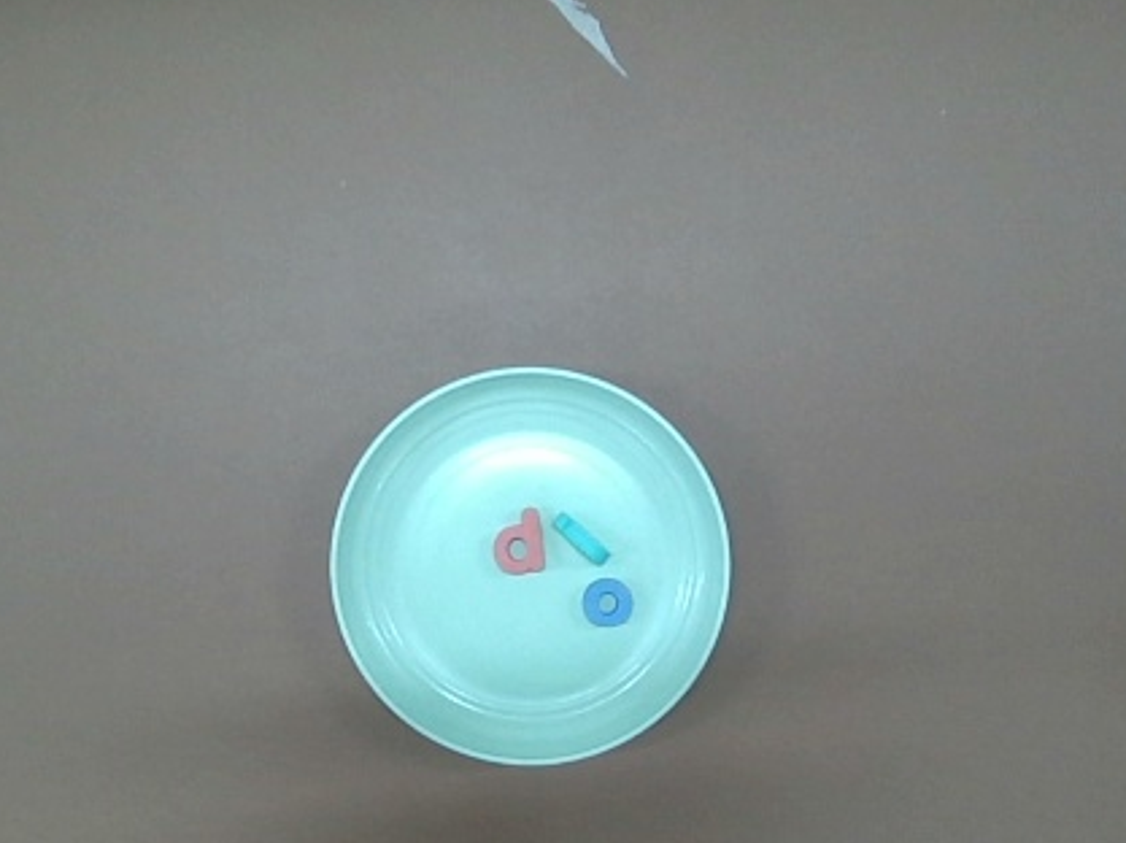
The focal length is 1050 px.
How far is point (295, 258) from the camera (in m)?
0.528
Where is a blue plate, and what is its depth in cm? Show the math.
Position in the image: (530, 563)
Opposite edges: (330, 566), (727, 566)
Span in the image = 727 - 330 = 397 px
Real span ~ 19.6 cm
Depth = focal length * real span / span in the image = 1050 * 19.6 / 397 = 51.8 cm
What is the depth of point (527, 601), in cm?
53.9
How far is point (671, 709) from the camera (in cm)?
55.0
